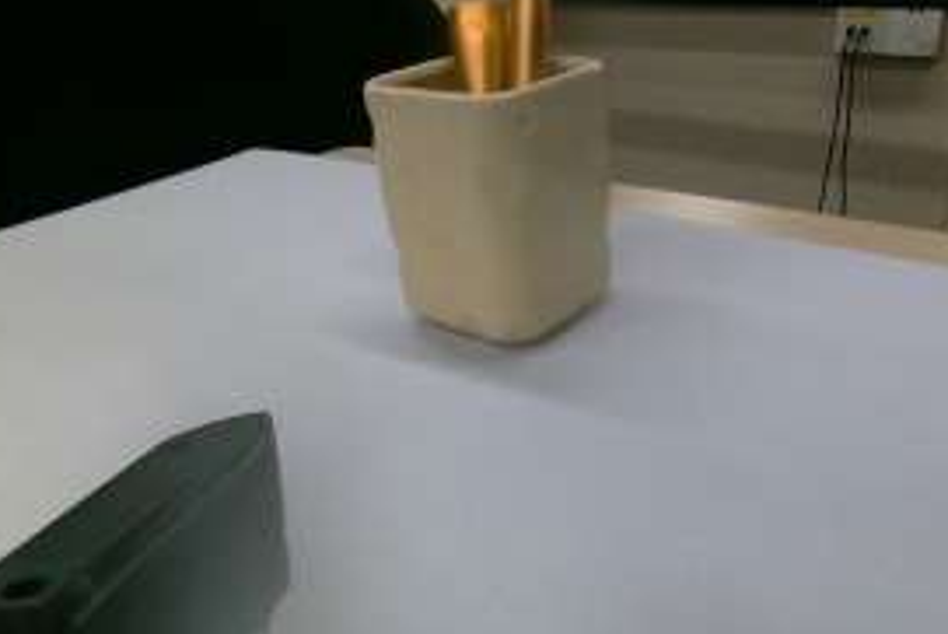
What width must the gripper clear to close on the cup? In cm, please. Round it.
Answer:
10 centimetres wide.
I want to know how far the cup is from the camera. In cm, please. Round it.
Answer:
The cup sits about 29 centimetres away.
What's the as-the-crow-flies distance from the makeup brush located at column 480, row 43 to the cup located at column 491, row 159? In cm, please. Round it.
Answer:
8 centimetres or so.
